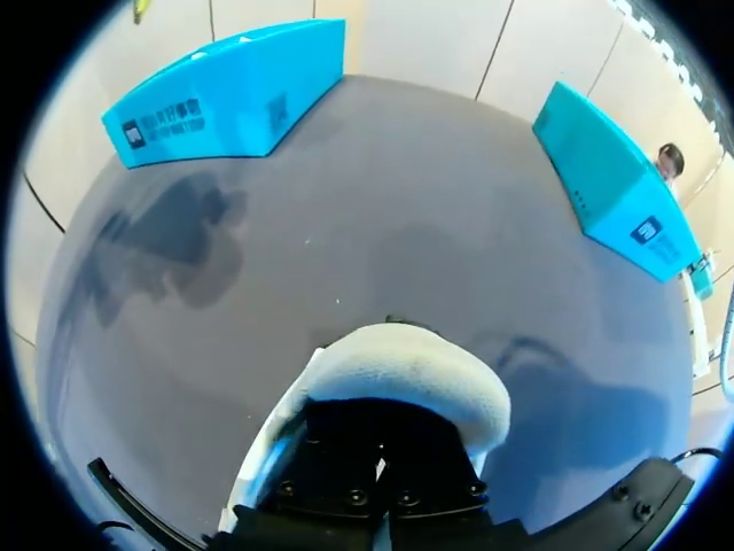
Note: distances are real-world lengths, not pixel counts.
<question>Find the distance between pixel [282, 132] and pixel [244, 243].</question>
<answer>158 millimetres</answer>
<question>Find the distance between pixel [514, 348] and pixel [505, 315].</question>
<answer>28 millimetres</answer>
<question>Find the distance between pixel [574, 164] and pixel [444, 209].</question>
<answer>261 millimetres</answer>
<question>Depth-wise, pixel [282, 132] or pixel [244, 243]: which comes first?</question>
<answer>pixel [244, 243]</answer>
<question>How much farther into the scene does pixel [574, 164] lie than pixel [444, 209]?</question>
<answer>35 millimetres</answer>
